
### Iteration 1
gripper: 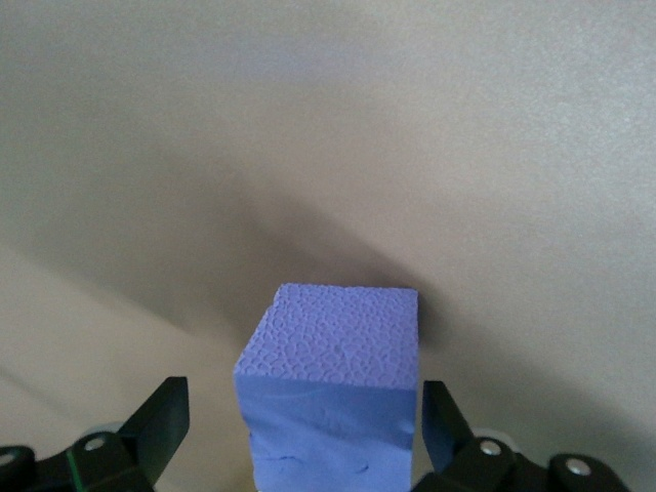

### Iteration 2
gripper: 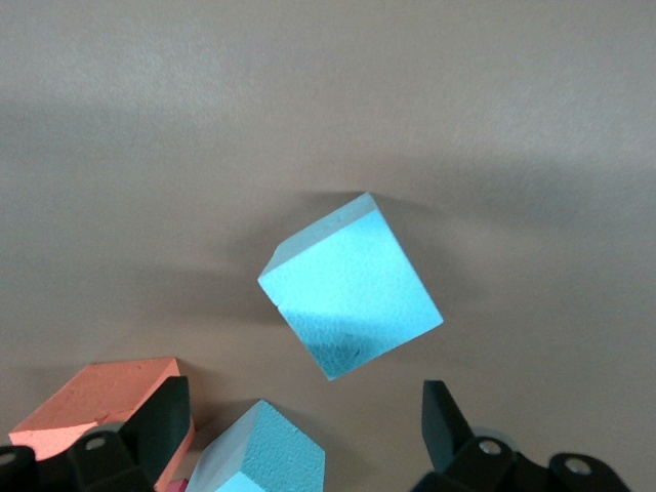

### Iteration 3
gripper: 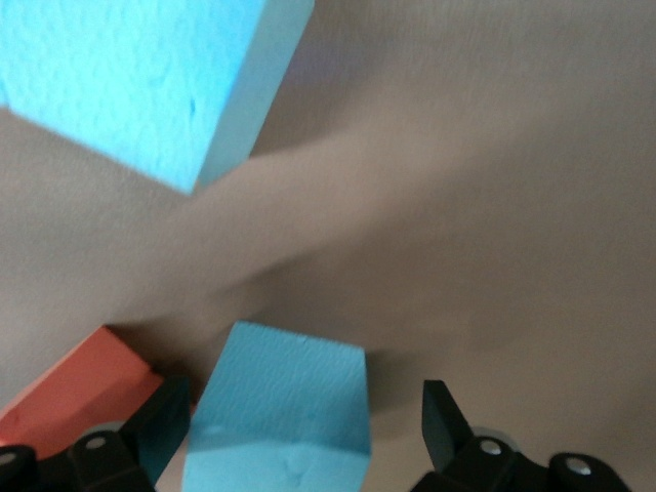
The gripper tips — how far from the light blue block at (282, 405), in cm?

~3.0 centimetres

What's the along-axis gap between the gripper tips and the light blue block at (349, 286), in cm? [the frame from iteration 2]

~0.8 centimetres

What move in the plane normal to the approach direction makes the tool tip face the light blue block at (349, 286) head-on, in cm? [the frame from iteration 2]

1.8 centimetres to the right / 4.7 centimetres up

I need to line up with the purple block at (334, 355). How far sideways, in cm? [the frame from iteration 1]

1.1 centimetres to the right

